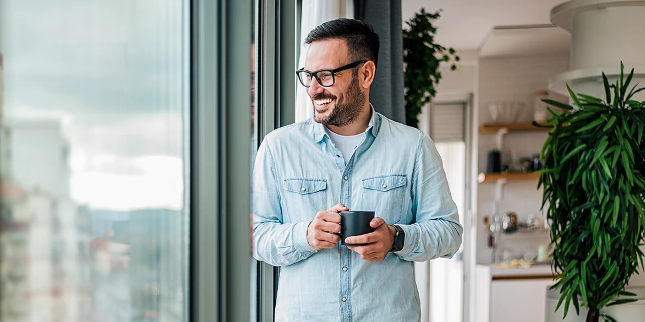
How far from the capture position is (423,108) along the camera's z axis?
530 cm

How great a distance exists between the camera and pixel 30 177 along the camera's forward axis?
0.57 metres

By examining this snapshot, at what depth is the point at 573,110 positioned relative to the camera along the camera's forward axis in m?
2.83

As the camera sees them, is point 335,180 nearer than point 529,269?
Yes

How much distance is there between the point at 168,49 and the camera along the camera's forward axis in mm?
889

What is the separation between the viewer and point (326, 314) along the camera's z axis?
1.31 metres

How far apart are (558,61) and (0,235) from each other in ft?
19.0

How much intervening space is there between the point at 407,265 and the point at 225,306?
533 millimetres

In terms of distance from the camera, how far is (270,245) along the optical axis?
4.25 ft

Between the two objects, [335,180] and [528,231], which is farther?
[528,231]

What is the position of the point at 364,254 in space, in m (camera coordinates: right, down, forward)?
(0.09, 0.20, 1.21)

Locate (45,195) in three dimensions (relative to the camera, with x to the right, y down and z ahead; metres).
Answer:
(-0.29, 0.04, 0.59)

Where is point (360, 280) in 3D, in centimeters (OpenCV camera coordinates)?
(9, 28, 132)

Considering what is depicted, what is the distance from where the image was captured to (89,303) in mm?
659

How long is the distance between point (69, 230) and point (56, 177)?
0.20 ft

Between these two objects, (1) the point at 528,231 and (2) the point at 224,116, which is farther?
(1) the point at 528,231

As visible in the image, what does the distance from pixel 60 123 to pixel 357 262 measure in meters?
0.84

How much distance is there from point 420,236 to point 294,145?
0.38 metres

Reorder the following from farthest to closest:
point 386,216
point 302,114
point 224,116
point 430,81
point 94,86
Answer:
point 430,81, point 302,114, point 386,216, point 224,116, point 94,86

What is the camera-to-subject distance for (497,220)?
5488mm

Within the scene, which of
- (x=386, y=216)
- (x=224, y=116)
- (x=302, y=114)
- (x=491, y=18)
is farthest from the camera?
(x=491, y=18)

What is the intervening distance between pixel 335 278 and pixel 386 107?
5.01 feet

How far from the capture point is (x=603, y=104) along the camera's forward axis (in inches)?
105
